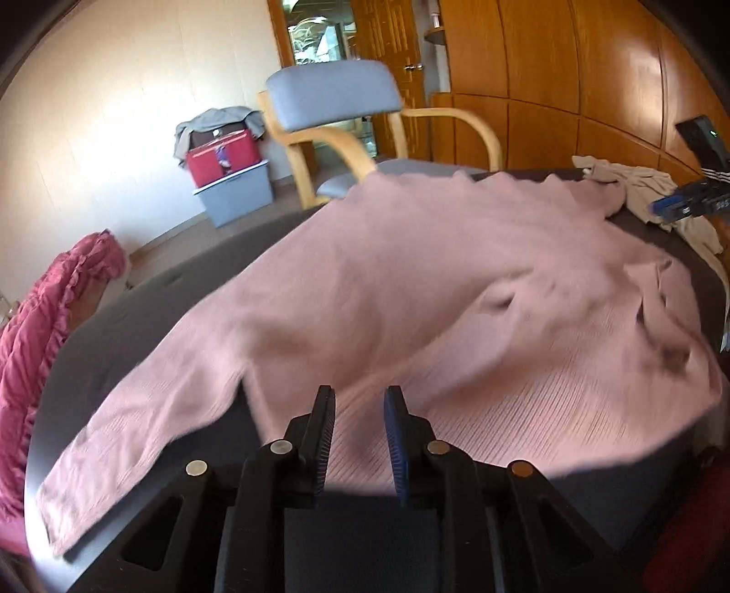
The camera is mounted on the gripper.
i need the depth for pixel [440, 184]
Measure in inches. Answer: 16 inches
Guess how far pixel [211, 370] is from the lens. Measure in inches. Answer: 8 inches
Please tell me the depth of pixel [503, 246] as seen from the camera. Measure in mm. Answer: 273 millimetres
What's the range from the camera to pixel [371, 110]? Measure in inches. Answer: 30 inches
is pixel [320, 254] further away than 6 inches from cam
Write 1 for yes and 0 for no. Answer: 1
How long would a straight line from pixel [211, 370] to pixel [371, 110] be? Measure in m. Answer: 0.93 metres
